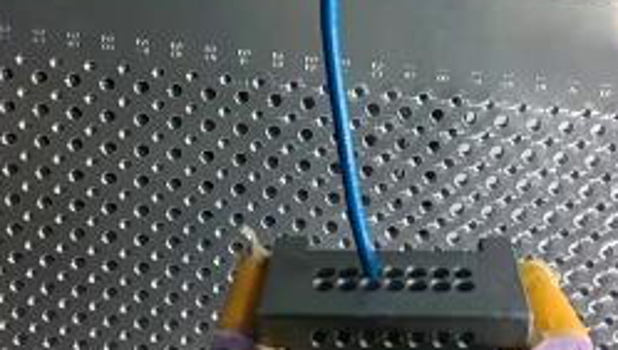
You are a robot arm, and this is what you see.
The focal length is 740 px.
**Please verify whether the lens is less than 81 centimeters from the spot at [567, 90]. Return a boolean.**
True

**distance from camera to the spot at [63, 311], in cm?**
52 centimeters.

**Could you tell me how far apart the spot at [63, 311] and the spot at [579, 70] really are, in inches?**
14 inches.

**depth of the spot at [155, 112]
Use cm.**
47 centimeters.

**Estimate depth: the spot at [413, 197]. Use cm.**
47 centimeters.

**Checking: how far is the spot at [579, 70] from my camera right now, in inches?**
17 inches.

